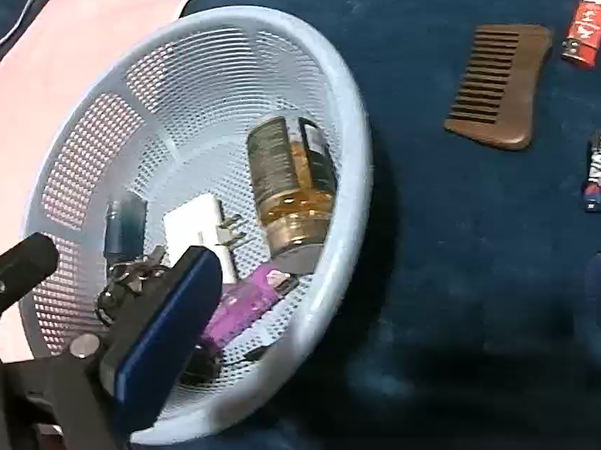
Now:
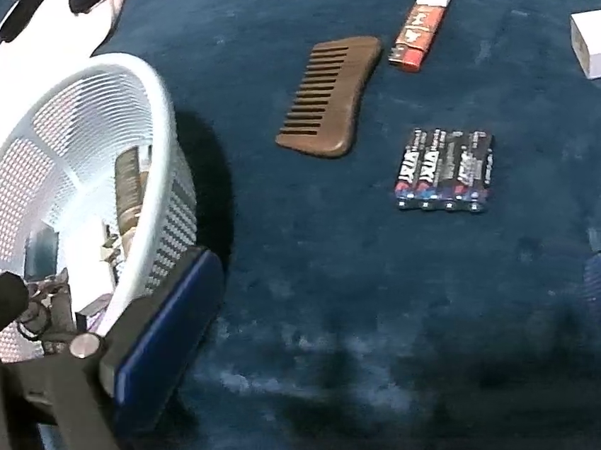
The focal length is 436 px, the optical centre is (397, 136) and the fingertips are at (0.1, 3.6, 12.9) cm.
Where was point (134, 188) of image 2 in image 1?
[285, 167]
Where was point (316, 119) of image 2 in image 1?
[491, 108]
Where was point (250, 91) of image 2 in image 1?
[405, 67]
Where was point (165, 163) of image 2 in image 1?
[362, 142]
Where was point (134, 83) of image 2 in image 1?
[282, 44]
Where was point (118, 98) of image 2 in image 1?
[246, 58]
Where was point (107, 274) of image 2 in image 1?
[226, 260]
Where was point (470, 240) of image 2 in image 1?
out of view
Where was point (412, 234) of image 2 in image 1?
[599, 238]
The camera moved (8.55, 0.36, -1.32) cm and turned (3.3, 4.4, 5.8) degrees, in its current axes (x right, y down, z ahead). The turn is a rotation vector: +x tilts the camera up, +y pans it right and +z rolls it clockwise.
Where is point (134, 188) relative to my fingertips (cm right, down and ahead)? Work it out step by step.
Same point in image 1: (285, 167)
Lens distortion: too large to triangulate
Estimated depth ≈ 22.5 cm
Right of the camera ≈ -15.7 cm
Down from the camera ≈ 3.1 cm
From the fingertips = (right, down, depth) − fingertips = (-15.7, 3.1, 22.5) − (0.1, 3.6, 12.9) = (-15.8, -0.5, 9.6) cm
Between the fingers? no
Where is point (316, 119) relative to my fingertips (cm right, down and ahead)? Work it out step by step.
Same point in image 1: (491, 108)
Lens distortion: small
Corrected for the turn = (491, 108) rotated by (-3.3, -4.4, -5.8) degrees = (454, 126)
Disparity in x = 454 − 316 = 138 px
Pixels from centre = 454 − 397 = 57 px
Depth = (focal length × move right − pixels from centre × move ahead) ÷ disparity = (436 × 8.55 − 57 × (-1.32)) ÷ 138 = (3727.8 − (-75.24)) ÷ 138 = 3803.04 ÷ 138 = 27.6 cm
Right of the camera = (x − centre x) × depth ÷ focal length = (316 − 397) × 27.6 ÷ 436 = -5.1 cm
Down from the camera = (y − centre y) × depth ÷ focal length = (119 − 136) × 27.6 ÷ 436 = -1.1 cm
From the fingertips = (right, down, depth) − fingertips = (-5.1, -1.1, 27.6) − (0.1, 3.6, 12.9) = (-5.2, -4.7, 14.7) cm
Between the fingers? no
